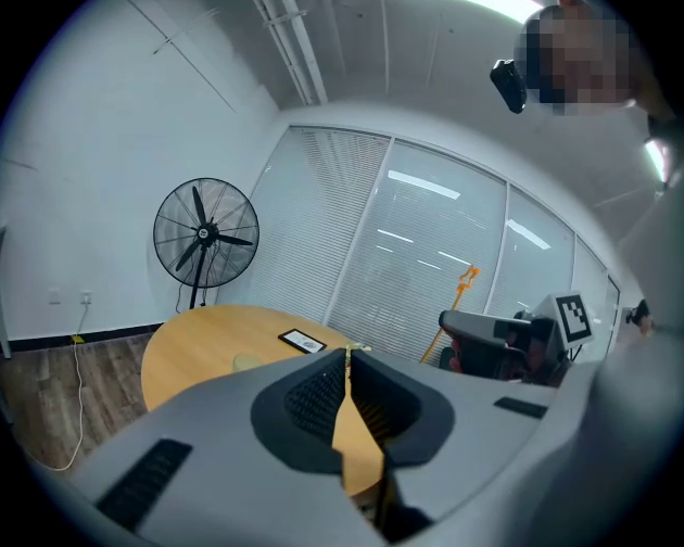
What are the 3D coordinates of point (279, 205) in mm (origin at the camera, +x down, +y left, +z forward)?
(-583, 539, 1300)

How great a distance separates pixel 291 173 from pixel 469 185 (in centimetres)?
152.8

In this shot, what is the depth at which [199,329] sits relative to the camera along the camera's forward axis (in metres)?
0.486

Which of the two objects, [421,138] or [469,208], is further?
[421,138]

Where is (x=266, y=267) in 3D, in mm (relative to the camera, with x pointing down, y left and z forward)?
(-48, 623, 1285)

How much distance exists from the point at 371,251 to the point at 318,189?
2.221ft

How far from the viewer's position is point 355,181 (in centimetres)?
119.7

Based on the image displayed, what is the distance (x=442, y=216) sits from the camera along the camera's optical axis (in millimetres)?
1058

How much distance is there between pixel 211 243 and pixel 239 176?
73.3cm

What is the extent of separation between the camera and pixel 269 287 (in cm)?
127.1

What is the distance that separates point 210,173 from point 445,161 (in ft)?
6.517

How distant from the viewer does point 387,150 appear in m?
1.155

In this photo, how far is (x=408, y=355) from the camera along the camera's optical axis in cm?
104.7

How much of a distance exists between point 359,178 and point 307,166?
49.2cm

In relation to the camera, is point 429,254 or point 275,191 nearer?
point 429,254

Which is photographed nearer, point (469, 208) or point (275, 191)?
point (469, 208)

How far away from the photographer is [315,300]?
119.9 cm

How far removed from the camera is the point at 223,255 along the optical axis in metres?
1.102

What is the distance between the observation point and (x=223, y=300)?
1.354 m

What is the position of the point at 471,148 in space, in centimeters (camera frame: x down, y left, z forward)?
(-113.7, -117.3, 101.4)

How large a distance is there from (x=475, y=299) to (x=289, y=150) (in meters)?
2.054
